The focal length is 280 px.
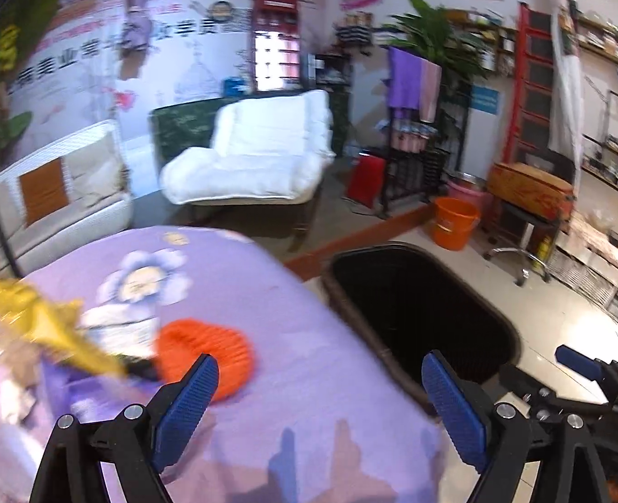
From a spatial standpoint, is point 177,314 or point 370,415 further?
point 177,314

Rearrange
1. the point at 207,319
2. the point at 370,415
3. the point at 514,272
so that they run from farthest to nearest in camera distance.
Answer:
the point at 514,272
the point at 207,319
the point at 370,415

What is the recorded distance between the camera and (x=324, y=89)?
251.3 cm

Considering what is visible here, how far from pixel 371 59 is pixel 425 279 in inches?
107.19

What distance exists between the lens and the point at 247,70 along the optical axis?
2282 mm

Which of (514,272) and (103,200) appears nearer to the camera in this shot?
(103,200)

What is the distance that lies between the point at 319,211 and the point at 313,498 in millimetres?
1612

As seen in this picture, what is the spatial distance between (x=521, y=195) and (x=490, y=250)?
0.529 meters

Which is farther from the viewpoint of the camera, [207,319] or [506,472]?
[207,319]

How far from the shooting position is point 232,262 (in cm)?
35.4

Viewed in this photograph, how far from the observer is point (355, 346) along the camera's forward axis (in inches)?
9.78

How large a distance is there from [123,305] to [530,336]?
1.483 metres

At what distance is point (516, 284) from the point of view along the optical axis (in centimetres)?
128.4

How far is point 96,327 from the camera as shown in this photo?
0.698ft

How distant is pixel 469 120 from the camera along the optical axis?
5.894ft

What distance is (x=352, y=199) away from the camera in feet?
6.042

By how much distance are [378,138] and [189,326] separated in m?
2.755

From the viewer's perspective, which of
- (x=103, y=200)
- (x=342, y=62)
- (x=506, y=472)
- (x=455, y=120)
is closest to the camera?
(x=506, y=472)

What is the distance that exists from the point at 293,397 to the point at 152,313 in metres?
0.199

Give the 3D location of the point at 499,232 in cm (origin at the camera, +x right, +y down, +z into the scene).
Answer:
(138.1, -17.2, 168.5)

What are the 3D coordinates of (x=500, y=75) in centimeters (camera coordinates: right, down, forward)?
(139.0, -137.1, 139.0)

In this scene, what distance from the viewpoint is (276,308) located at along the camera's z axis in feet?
0.920

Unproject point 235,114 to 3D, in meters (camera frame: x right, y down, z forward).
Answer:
(-0.514, -0.966, 1.736)
